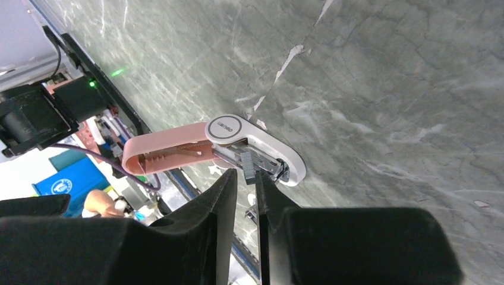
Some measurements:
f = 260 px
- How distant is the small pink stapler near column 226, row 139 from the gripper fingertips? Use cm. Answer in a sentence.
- The straight-line distance between the gripper tips and the small pink stapler near column 226, row 139 is 2.3 cm.
